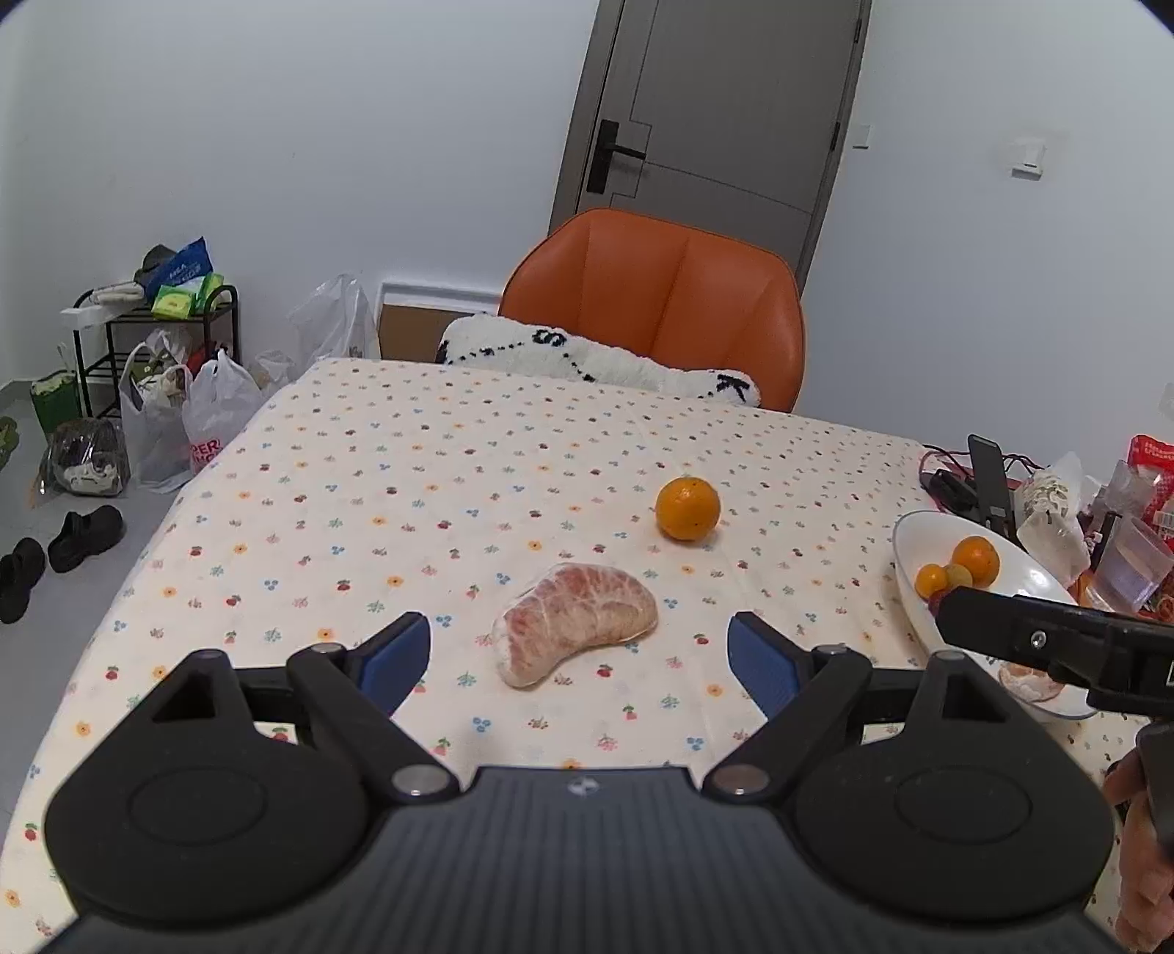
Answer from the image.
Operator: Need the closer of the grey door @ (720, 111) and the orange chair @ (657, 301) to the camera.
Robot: orange chair
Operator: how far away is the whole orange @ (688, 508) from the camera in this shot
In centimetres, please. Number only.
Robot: 31.6
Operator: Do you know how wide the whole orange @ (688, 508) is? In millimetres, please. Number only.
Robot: 40
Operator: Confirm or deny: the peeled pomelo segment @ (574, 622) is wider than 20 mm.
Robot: yep
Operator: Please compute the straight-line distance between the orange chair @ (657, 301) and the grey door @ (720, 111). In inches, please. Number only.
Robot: 41.8
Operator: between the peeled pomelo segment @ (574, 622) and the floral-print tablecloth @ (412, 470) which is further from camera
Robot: floral-print tablecloth
